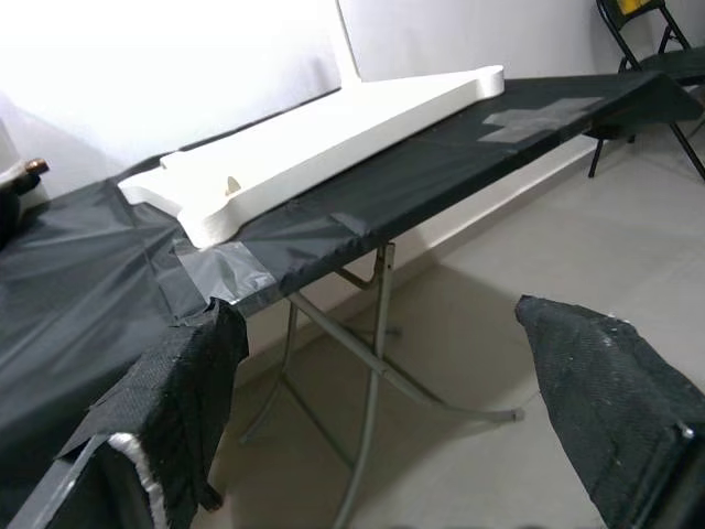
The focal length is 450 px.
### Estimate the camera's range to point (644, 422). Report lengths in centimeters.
6.5

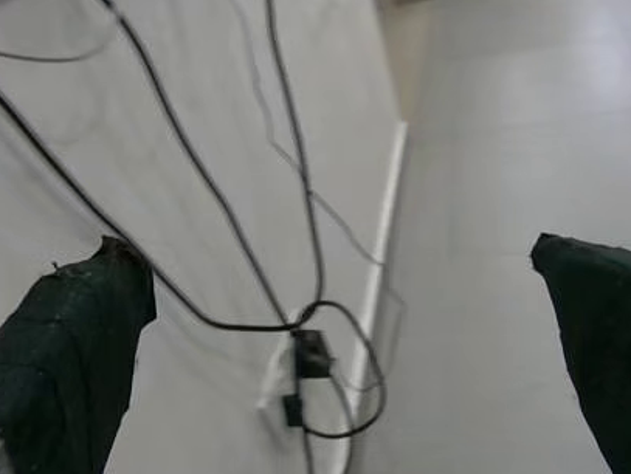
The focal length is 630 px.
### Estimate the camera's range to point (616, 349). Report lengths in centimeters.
8.4

